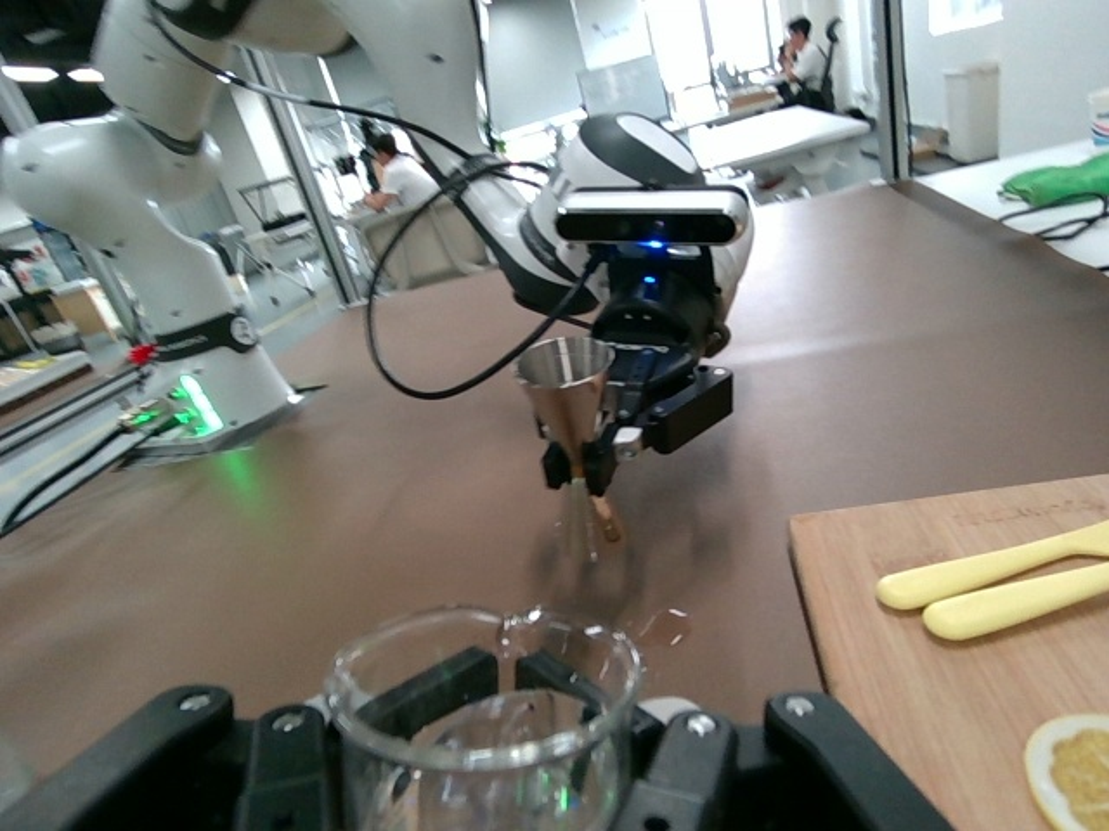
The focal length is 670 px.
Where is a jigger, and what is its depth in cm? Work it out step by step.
Location: (569, 390)
Endpoints: (526, 397), (600, 410)
Apparent size = √((600 − 526)² + (410 − 397)²) = 75 px
Physical size ≈ 3.7 cm
Distance from the camera = focal length × physical size ÷ apparent size = 670 × 3.7 ÷ 75 = 33.1 cm
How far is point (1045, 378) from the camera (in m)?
0.494
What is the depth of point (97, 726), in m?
0.416
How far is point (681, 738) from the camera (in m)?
0.107
